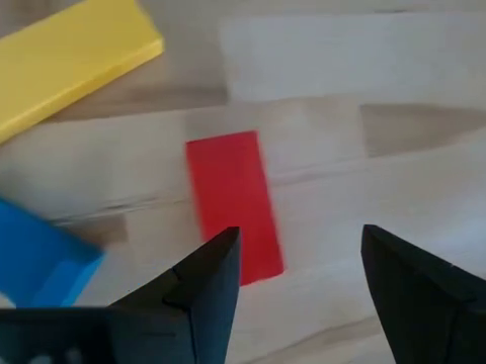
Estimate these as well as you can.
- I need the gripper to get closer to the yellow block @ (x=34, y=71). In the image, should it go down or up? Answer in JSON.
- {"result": "up"}
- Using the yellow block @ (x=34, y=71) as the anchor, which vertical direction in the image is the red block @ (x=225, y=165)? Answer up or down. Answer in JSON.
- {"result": "down"}
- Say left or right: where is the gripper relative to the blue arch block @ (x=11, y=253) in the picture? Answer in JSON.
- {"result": "right"}
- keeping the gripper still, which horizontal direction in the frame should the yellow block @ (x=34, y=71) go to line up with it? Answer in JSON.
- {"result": "right"}
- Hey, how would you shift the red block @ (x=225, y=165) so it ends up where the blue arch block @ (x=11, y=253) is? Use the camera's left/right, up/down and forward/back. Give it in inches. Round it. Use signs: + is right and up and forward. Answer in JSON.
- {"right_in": -3, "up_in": -1, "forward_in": 0}
